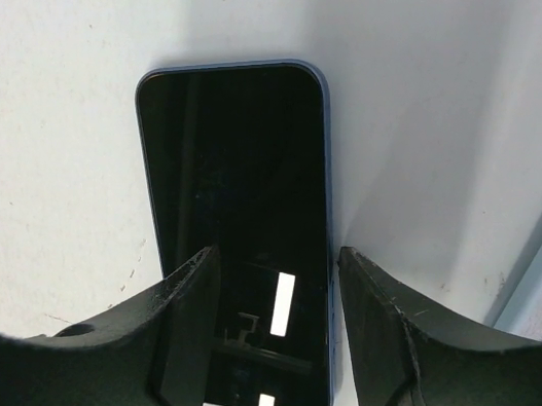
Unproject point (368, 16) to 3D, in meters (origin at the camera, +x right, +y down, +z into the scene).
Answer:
(0.030, -0.057, 0.123)

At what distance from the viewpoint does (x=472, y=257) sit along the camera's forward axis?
0.136 m

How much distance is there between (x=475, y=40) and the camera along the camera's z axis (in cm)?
11.6

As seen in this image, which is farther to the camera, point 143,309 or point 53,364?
point 143,309

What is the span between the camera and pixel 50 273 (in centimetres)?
20.6

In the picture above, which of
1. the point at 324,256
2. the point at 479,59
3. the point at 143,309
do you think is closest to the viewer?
the point at 143,309

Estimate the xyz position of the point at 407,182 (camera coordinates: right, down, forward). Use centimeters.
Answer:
(4.6, -0.7, 13.5)

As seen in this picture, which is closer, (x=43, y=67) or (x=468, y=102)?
(x=468, y=102)

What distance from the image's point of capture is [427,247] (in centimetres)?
14.0

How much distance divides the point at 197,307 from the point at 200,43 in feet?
0.299

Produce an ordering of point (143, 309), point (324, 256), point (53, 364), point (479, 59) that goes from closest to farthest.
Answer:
point (53, 364) < point (143, 309) < point (479, 59) < point (324, 256)

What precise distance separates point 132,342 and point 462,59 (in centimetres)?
11.6

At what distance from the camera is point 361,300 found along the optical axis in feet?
0.355

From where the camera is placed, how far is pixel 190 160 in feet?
0.493

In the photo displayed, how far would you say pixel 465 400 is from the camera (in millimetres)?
53

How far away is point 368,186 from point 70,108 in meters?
0.126

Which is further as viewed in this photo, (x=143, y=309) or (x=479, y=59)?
(x=479, y=59)

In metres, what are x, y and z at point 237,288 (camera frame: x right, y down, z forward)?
(-0.014, 0.035, 0.164)

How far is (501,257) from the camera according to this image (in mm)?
133

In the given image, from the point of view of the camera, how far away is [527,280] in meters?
0.132

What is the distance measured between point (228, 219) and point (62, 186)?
0.283 ft

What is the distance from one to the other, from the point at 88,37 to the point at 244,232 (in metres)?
0.096

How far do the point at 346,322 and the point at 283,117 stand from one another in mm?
72
